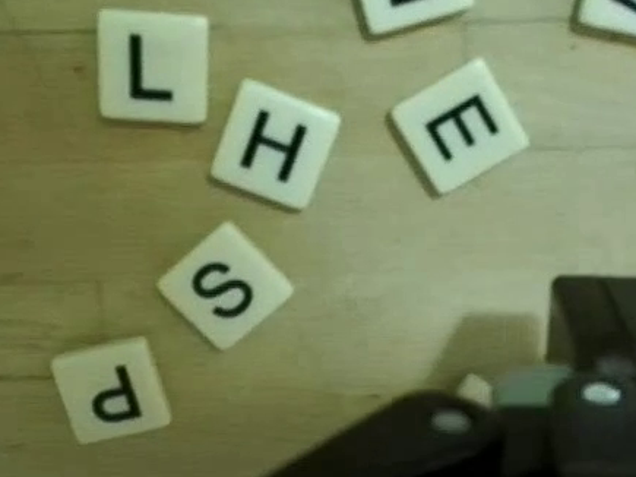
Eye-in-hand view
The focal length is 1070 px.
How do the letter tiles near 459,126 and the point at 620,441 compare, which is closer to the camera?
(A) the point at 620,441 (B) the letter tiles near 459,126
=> (A) the point at 620,441
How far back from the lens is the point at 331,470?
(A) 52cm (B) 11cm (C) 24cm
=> (B) 11cm
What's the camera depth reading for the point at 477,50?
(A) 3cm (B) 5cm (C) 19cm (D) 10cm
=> (C) 19cm
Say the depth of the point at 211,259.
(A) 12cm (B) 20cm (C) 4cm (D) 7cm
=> (B) 20cm
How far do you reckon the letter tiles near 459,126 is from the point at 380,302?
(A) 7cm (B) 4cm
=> (B) 4cm
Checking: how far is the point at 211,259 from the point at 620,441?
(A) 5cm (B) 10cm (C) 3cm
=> (B) 10cm
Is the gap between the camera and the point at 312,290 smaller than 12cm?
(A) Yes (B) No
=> (B) No
